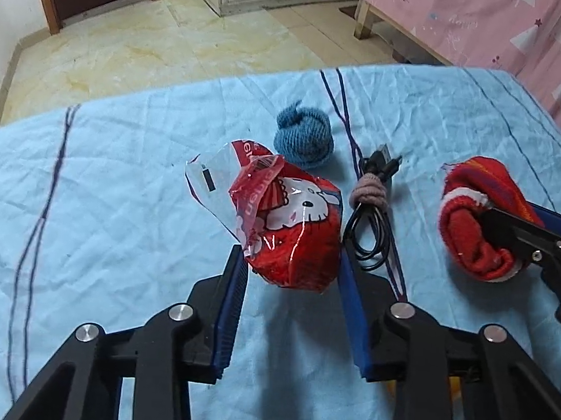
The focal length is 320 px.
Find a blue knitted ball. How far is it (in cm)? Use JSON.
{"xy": [304, 139], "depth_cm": 17.3}
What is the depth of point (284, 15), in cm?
188.2
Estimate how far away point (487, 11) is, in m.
1.038
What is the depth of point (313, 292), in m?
0.144
